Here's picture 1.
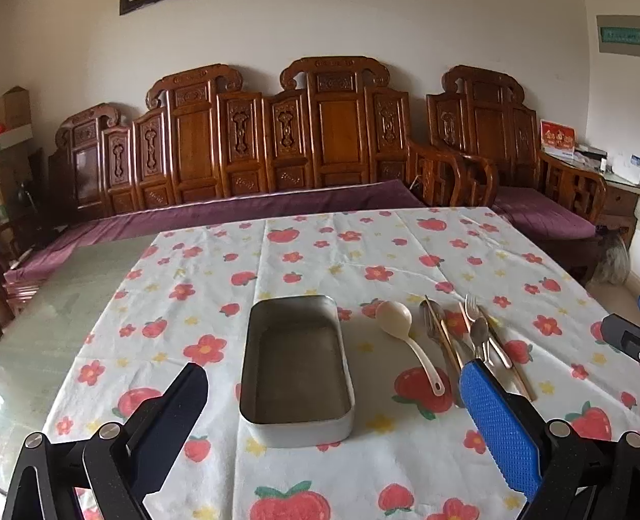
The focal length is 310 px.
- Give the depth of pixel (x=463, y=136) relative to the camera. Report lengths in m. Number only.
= 1.391
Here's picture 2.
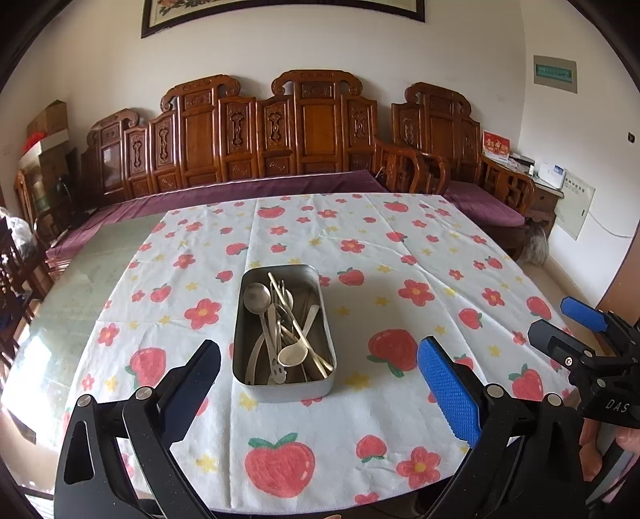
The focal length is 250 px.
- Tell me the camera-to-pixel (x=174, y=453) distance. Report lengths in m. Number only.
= 0.198
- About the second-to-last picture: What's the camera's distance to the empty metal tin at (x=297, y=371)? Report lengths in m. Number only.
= 0.394
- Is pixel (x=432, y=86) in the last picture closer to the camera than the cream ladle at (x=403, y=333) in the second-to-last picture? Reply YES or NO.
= NO
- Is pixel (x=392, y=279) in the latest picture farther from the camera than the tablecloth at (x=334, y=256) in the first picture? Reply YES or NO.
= NO
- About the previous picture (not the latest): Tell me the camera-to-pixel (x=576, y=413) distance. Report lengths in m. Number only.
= 0.269
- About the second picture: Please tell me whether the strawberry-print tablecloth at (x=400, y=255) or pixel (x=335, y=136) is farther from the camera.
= pixel (x=335, y=136)
